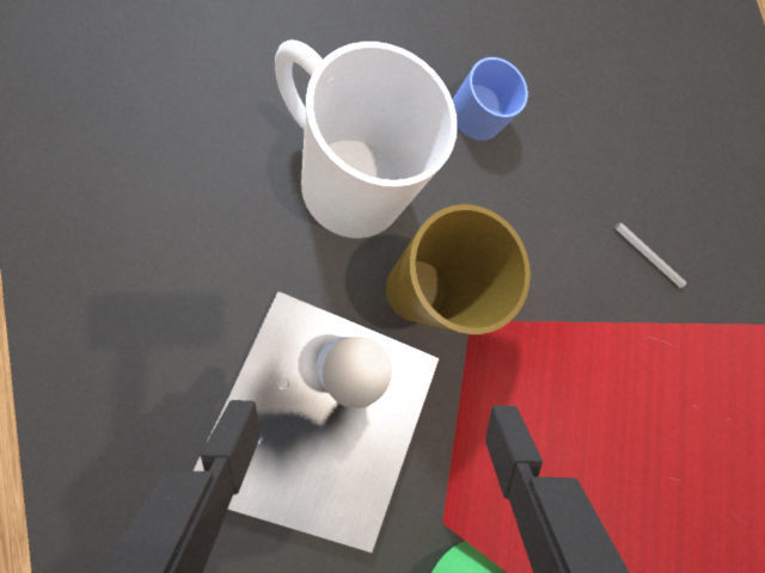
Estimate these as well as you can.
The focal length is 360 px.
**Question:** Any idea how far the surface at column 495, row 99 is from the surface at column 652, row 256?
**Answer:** 0.196 meters

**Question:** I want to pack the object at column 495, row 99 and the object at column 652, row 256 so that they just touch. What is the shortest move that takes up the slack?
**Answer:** 0.135 meters

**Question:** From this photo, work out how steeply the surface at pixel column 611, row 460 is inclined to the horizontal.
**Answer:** 74°

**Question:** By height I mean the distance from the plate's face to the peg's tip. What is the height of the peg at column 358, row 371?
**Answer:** 0.047 meters

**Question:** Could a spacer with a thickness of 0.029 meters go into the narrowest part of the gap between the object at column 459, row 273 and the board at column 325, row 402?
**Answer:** no

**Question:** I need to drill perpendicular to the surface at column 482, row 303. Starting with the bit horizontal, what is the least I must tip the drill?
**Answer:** 7°

